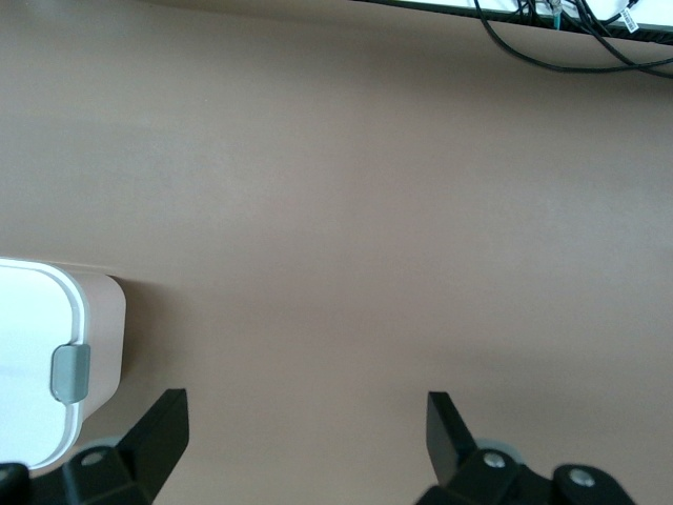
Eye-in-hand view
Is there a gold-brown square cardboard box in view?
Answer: No
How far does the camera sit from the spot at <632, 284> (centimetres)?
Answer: 59.2
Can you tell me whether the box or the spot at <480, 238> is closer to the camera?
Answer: box
